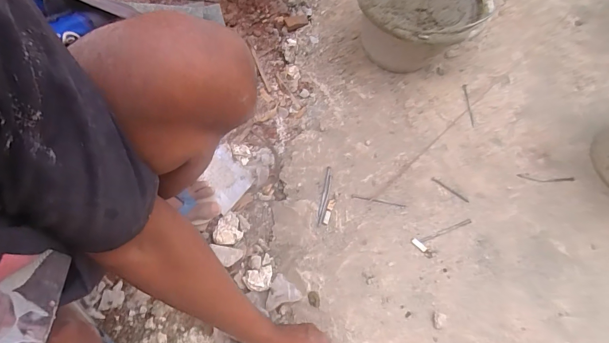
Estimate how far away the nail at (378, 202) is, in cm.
65.6
